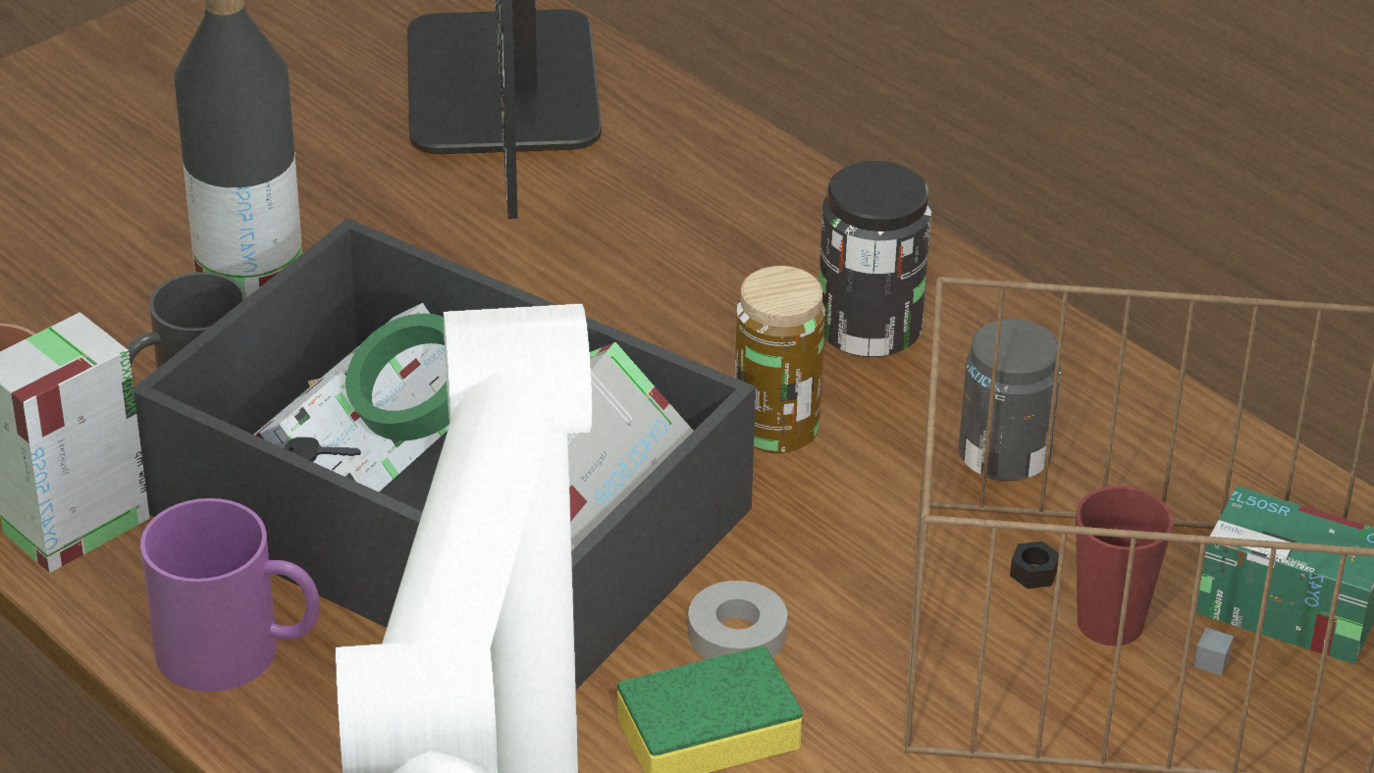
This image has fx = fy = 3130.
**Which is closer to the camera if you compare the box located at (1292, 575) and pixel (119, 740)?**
It looks like the box located at (1292, 575) is nearer.

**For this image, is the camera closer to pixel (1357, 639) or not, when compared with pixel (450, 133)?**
yep

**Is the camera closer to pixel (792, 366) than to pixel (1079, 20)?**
yep

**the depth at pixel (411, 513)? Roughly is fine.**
Estimated at 2.2 m.

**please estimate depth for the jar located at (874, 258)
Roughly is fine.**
It's about 2.5 m away.

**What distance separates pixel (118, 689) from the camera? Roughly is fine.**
2.2 m.

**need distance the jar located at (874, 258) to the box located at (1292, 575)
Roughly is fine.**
Around 0.4 m.

